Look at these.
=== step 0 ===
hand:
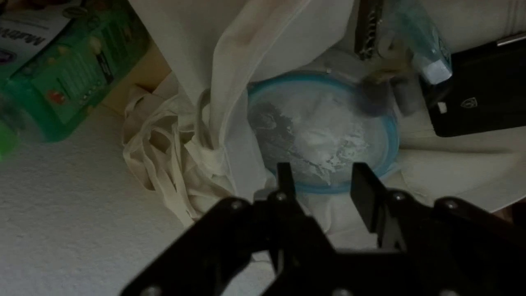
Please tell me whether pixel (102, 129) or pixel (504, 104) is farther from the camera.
Pixel (102, 129)
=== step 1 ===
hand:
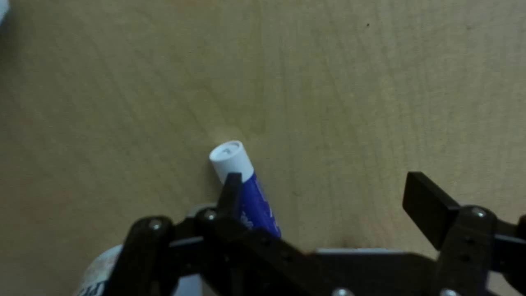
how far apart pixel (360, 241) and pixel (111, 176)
173 millimetres
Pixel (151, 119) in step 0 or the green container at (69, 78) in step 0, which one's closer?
The green container at (69, 78) in step 0
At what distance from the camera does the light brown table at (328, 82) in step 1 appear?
166 millimetres
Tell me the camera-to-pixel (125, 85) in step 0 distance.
427 millimetres
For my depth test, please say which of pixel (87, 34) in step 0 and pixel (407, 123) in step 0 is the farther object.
Pixel (407, 123) in step 0
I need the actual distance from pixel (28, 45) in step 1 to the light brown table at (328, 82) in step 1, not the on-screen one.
143 millimetres
